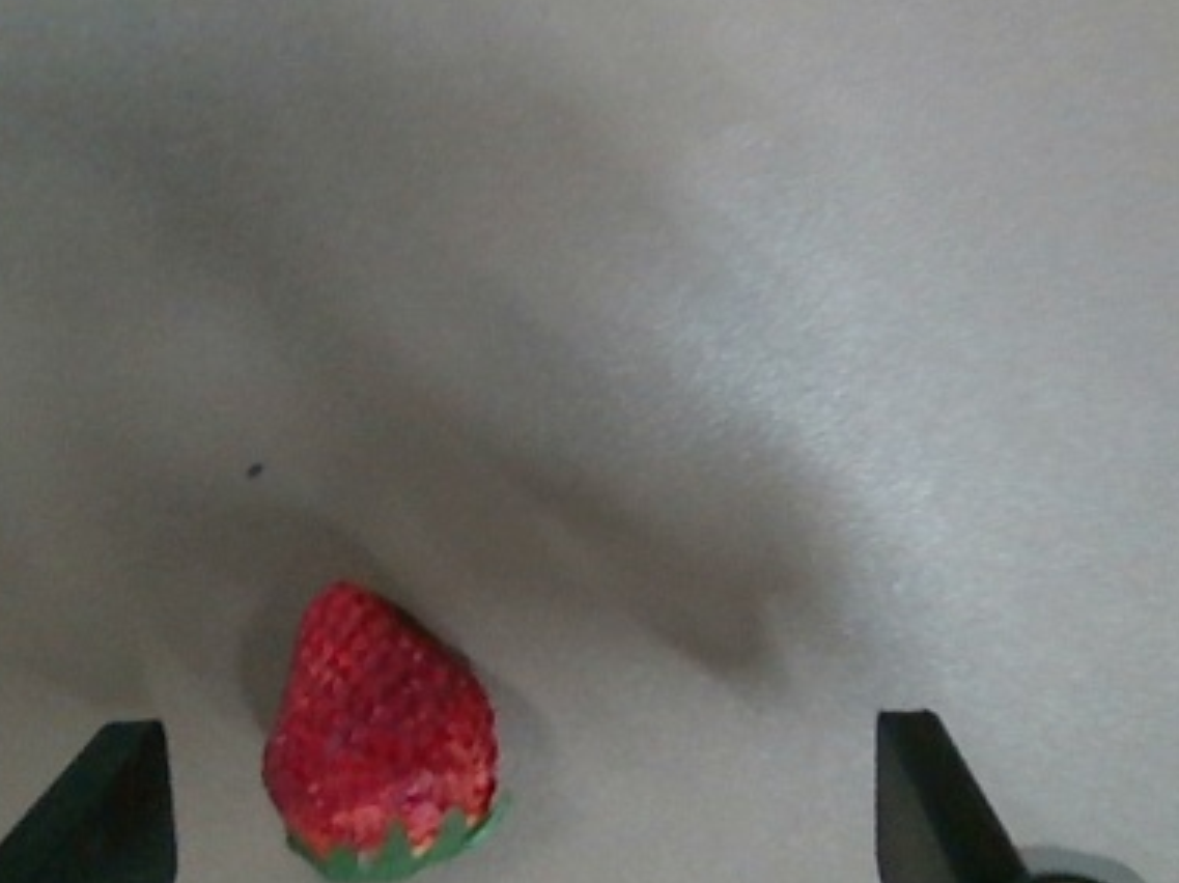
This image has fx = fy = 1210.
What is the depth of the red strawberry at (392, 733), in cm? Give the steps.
Physical span ≈ 3.3 cm
Opposite edges: (351, 882), (422, 630)
Span in the image = √((422 - 351)² + (882 - 630)²) = 262 px
Distance = focal length × physical span / span in the image = 1210 × 3.3 / 262 = 15.2 cm
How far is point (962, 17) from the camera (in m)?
0.168
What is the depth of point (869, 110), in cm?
16.9
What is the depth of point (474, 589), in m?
0.173
